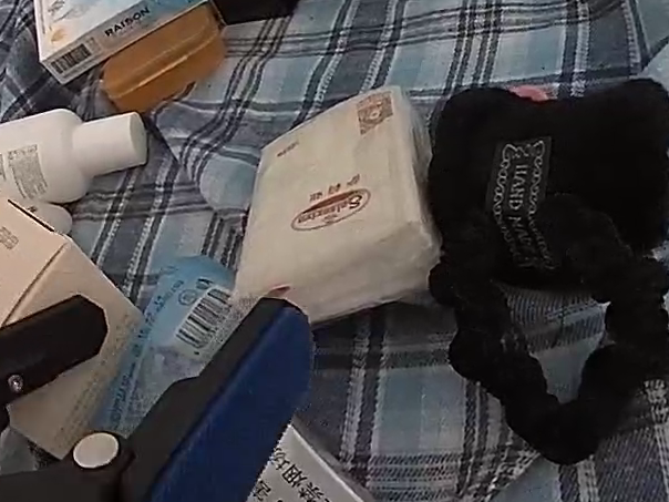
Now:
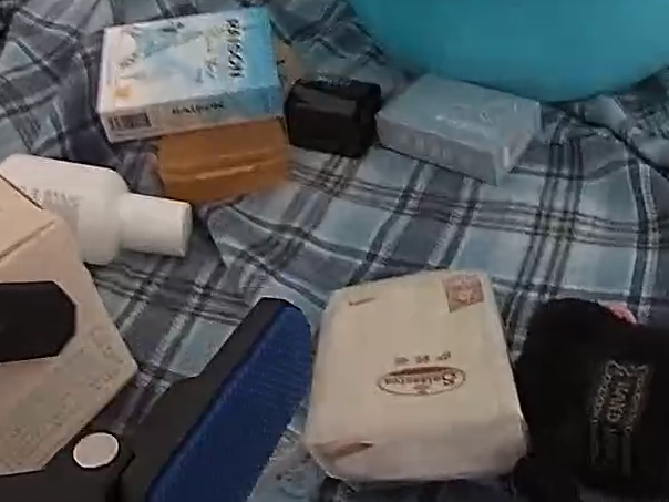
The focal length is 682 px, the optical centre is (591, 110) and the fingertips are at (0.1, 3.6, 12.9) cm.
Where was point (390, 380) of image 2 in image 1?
[303, 218]
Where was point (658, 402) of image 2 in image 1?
[560, 179]
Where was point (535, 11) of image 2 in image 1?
out of view
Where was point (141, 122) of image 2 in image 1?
[81, 55]
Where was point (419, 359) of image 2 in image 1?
[331, 190]
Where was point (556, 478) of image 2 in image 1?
[468, 282]
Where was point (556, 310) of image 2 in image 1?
[457, 105]
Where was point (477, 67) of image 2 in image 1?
out of view
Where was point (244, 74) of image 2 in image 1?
out of view
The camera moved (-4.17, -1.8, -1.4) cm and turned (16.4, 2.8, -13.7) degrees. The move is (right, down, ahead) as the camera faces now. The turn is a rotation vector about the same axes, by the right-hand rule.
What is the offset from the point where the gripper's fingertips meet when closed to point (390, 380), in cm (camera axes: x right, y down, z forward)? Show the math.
Match in image 1: (303, 218)
Lens distortion: noticeable, but triangulation still works here
With the camera's turn undone = (303, 218) rotated by (-16.4, -2.8, 13.7) degrees = (195, 350)
Disparity in x = 195 − 390 = -195 px
Pixels from centre = 195 − 591 = -396 px
Depth = (focal length × move right − pixels from centre × move ahead) / disparity = (682 × (-4.17) − (-396) × (-1.4)) / (-195) = (-2843.94 − 554.4) / (-195) = -3398.34 / (-195) = 17.4 cm
Right of the camera ≈ -5.6 cm
Down from the camera ≈ 7.6 cm
From the fingertips = (right, down, depth) − fingertips = (-5.6, 7.6, 17.4) − (0.1, 3.6, 12.9) = (-5.7, 4.0, 4.5) cm
Would closing now pinch that exact spot? no
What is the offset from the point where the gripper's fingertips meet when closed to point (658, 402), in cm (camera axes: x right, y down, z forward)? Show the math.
Match in image 1: (560, 179)
Lens distortion: noticeable, but triangulation still works here
With the camera's turn undone = (560, 179) rotated by (-16.4, -2.8, 13.7) degrees = (482, 372)
Disparity in x = 482 − 658 = -176 px
Pixels from centre = 482 − 591 = -109 px
Depth = (focal length × move right − pixels from centre × move ahead) / disparity = (682 × (-4.17) − (-109) × (-1.4)) / (-176) = (-2843.94 − 152.6) / (-176) = -2996.54 / (-176) = 17.0 cm
Right of the camera ≈ 1.8 cm
Down from the camera ≈ 7.8 cm
From the fingertips = (right, down, depth) − fingertips = (1.8, 7.8, 17.0) − (0.1, 3.6, 12.9) = (1.7, 4.2, 4.1) cm
Would closing now pinch that exact spot? no
